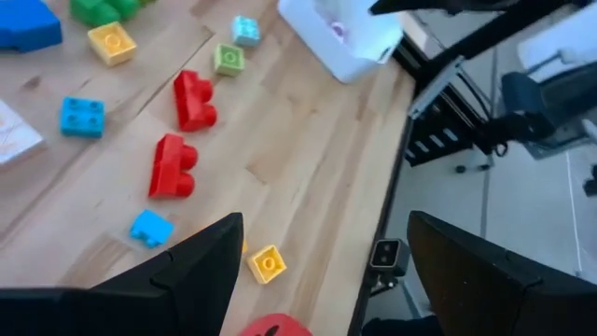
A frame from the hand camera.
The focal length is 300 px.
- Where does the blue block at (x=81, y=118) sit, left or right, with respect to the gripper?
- Left.
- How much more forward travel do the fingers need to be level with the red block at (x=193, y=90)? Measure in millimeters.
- About 252 millimeters.
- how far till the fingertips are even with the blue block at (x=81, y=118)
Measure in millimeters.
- About 183 millimeters.
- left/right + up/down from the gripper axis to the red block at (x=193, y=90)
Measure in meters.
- Left 0.132 meters and up 0.025 meters.
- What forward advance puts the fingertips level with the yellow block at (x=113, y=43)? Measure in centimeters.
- About 24.5 centimeters.
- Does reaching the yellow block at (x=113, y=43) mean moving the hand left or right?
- Left.
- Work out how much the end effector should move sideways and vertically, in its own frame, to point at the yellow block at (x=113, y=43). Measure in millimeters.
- Left 209 millimeters and up 74 millimeters.
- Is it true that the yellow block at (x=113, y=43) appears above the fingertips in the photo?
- Yes.
